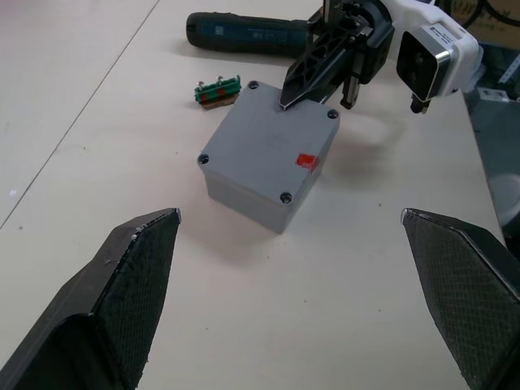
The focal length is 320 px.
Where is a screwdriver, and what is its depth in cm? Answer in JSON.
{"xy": [230, 32], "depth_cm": 34.4}
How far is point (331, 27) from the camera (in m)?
0.23
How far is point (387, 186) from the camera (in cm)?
27.8
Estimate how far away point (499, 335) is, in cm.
6.1
